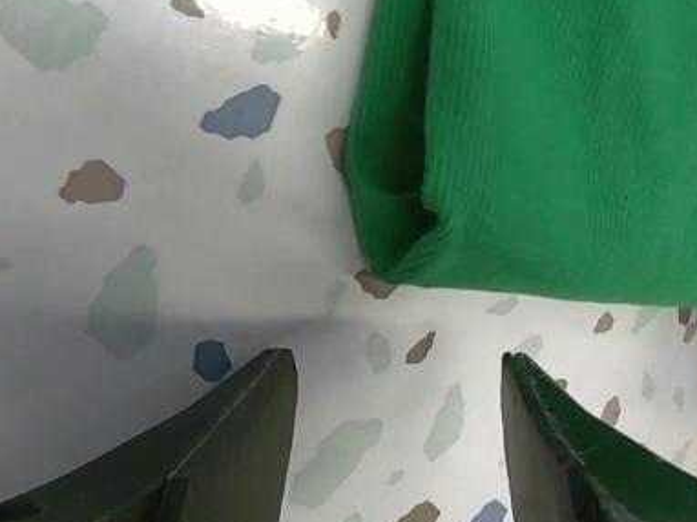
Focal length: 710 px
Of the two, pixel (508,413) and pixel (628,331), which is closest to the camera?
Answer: pixel (508,413)
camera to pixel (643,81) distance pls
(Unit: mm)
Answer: 153 mm
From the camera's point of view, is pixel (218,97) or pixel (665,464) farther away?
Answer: pixel (218,97)
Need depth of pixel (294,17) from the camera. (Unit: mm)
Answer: 134 mm
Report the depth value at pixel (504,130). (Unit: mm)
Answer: 139 mm
